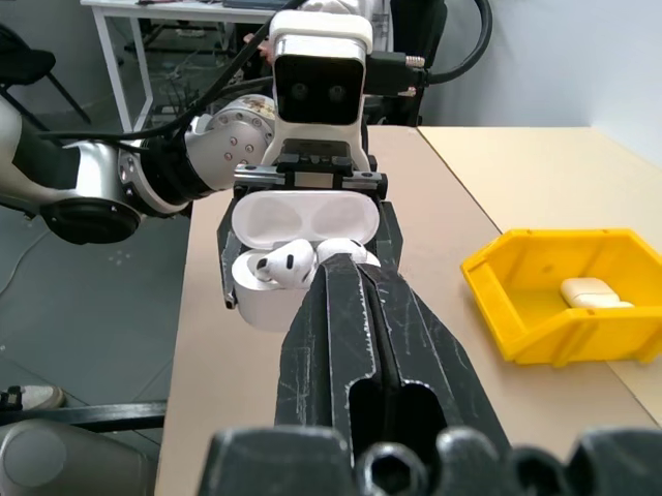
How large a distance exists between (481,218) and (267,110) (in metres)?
0.368

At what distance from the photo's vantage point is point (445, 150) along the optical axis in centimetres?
70.1

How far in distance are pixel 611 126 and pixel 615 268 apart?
1.704 feet

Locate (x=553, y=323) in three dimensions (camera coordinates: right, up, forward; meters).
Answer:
(0.181, -0.060, 0.319)

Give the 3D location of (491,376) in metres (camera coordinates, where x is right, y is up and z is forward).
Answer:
(0.138, -0.107, 0.336)

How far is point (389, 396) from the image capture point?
0.197 ft

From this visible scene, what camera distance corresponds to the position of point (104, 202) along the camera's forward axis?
0.293 meters

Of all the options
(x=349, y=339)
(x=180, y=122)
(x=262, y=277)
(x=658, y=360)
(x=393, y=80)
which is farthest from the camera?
(x=658, y=360)

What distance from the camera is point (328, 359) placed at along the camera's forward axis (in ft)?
0.205

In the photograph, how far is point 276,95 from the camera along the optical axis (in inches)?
7.12

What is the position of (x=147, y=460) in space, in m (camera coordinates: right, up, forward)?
(-0.202, -0.243, 0.462)

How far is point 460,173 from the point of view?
640 mm

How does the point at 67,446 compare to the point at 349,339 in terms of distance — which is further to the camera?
the point at 67,446

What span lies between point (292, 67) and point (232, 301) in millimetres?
98

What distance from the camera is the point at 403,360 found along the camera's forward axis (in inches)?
2.46

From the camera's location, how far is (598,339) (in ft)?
1.110

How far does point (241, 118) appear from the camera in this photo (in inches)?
10.19

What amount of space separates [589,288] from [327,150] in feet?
1.150

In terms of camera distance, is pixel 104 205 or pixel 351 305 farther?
pixel 104 205

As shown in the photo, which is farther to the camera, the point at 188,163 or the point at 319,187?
the point at 188,163

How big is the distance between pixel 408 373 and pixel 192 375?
11.71 inches

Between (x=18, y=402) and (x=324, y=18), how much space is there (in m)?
1.159

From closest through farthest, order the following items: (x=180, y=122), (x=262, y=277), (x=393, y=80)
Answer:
(x=262, y=277) → (x=393, y=80) → (x=180, y=122)
